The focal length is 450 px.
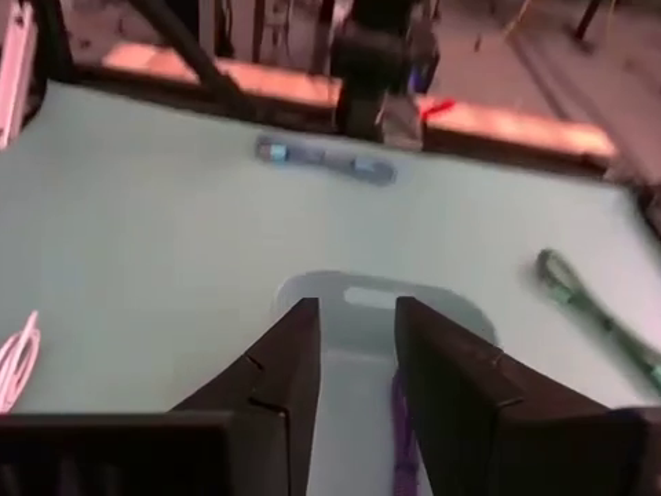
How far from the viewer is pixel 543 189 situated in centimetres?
53.7

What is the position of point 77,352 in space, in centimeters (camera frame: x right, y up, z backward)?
(-17.2, -7.1, -30.3)

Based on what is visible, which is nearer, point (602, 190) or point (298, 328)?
point (298, 328)

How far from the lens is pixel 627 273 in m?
0.46

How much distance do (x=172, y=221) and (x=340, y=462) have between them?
0.25m

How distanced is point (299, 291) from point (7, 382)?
0.18 meters

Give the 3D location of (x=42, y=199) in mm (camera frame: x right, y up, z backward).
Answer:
(-258, 44, -395)

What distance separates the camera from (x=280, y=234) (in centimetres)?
41.3

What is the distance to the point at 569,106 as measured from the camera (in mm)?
2680

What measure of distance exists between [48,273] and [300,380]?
34.9 centimetres

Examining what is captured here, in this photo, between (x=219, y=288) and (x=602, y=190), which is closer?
(x=219, y=288)

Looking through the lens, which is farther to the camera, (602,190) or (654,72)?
(654,72)

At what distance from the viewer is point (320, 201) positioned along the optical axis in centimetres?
45.5

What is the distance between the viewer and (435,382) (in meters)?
0.08

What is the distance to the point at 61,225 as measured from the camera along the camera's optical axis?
377 mm

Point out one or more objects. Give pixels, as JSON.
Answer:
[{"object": "dark blue cable", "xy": [400, 415]}]

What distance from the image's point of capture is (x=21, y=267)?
0.34m

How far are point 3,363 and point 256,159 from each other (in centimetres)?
29.9
